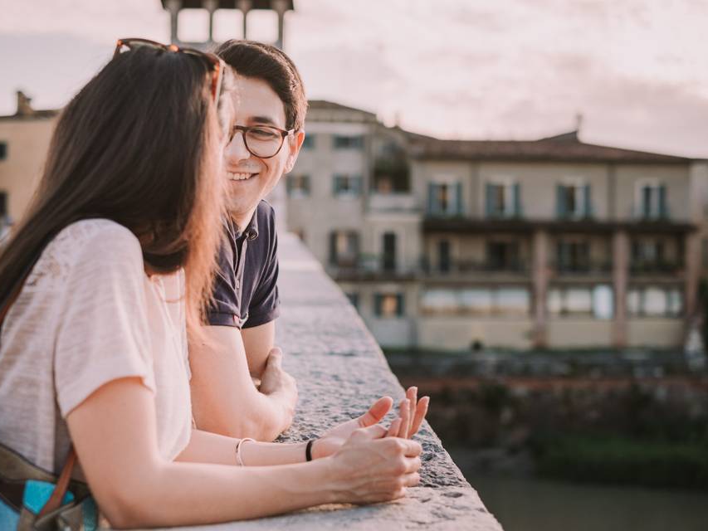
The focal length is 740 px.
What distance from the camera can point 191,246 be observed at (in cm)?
134

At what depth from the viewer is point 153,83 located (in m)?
1.26

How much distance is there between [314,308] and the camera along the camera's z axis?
4.49 metres

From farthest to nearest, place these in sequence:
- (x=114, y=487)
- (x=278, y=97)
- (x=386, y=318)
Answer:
(x=386, y=318), (x=278, y=97), (x=114, y=487)

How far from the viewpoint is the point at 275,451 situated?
1.61 meters

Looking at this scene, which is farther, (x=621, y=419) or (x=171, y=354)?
(x=621, y=419)

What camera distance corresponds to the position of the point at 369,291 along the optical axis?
27.4 m

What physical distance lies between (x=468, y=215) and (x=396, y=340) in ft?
18.5

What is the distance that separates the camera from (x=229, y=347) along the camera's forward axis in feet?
5.66

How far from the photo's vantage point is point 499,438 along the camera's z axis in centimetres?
2156

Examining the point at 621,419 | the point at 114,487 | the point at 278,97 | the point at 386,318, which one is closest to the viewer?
the point at 114,487

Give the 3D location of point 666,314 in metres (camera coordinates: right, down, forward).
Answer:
(11.80, 1.87, 28.41)

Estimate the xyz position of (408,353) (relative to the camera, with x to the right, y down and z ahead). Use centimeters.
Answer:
(196, 313, 2666)

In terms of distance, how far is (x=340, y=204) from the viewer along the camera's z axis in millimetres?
27886

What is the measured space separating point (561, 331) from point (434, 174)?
754cm

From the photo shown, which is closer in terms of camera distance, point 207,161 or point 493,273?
point 207,161

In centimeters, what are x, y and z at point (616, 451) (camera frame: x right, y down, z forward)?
(699, 497, 2001)

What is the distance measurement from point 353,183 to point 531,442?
458 inches

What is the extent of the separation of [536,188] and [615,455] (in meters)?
12.1

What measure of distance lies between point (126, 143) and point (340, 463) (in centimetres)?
69

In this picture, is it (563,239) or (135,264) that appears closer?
(135,264)

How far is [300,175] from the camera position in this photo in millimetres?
27746

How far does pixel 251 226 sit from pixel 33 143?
87.8 ft
